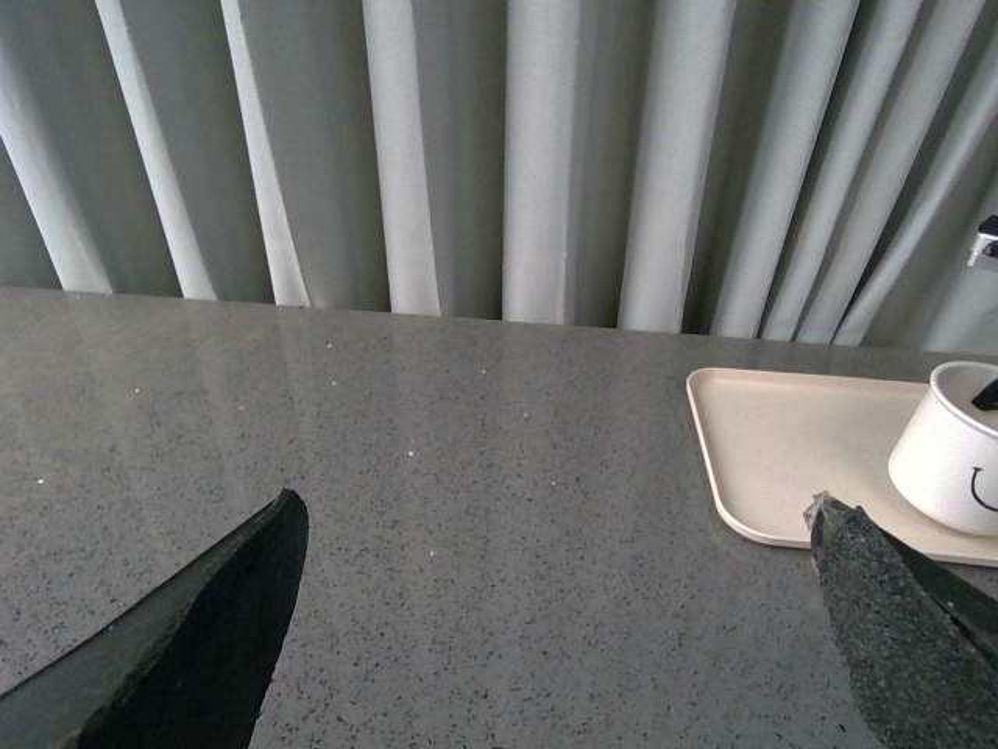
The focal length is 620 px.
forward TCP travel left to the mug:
10.1 in
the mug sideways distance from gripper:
11.5 in right
